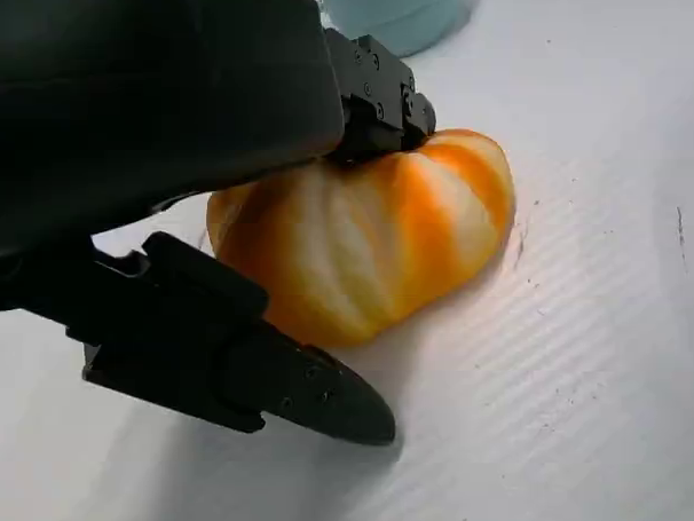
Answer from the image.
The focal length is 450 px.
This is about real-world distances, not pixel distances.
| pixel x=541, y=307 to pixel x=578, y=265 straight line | 1.7 cm. |
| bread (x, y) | x=368, y=243 |
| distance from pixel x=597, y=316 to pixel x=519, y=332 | 2.1 cm. |
